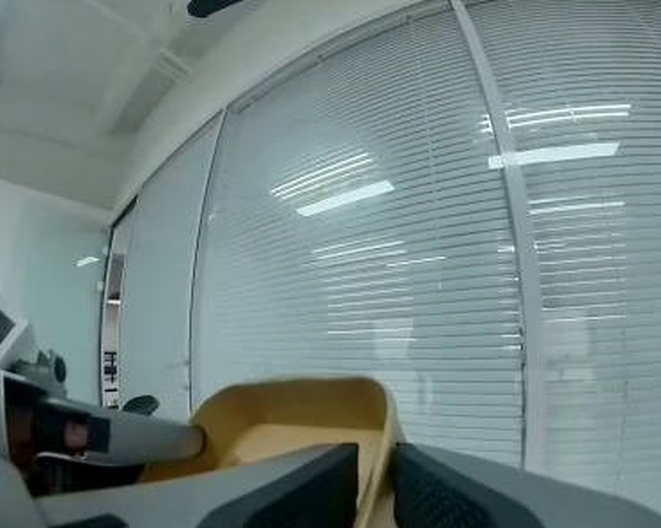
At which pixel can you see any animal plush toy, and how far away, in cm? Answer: No animal plush toy in view
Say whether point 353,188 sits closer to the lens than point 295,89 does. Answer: Yes
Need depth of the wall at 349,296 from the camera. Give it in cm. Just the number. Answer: 61.1
